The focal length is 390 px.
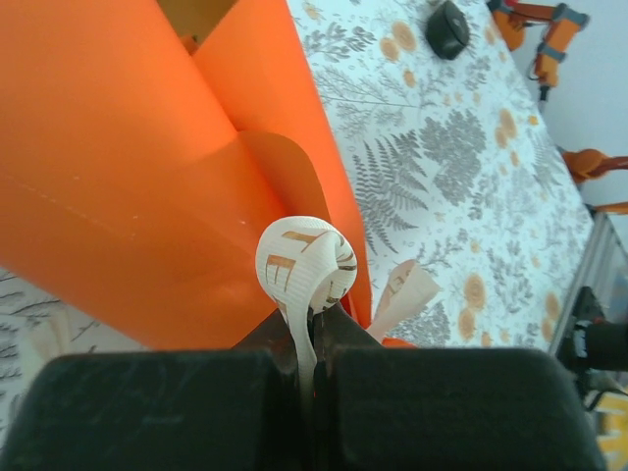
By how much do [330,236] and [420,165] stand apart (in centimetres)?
34.3

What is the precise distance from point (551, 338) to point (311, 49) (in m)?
0.47

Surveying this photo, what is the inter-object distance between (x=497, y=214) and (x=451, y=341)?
0.629ft

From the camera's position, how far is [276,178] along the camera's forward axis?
7.18 inches

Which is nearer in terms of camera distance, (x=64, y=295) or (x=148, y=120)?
(x=148, y=120)

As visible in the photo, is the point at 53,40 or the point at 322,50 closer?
the point at 53,40

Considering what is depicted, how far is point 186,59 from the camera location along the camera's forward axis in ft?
0.52

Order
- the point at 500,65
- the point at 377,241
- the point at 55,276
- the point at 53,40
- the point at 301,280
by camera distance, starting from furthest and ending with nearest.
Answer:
the point at 500,65 → the point at 377,241 → the point at 55,276 → the point at 53,40 → the point at 301,280

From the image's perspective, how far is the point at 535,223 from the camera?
0.54 meters

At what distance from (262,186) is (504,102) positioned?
52.1cm

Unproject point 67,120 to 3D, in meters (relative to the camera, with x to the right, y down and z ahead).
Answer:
(-0.086, -0.041, 0.135)

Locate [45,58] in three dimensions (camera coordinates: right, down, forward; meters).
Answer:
(-0.089, -0.060, 0.128)

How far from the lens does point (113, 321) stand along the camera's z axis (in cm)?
18.1

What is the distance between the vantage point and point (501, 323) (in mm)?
442

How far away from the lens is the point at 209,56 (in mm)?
178

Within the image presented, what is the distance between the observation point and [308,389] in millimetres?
82

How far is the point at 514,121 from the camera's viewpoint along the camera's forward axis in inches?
22.39
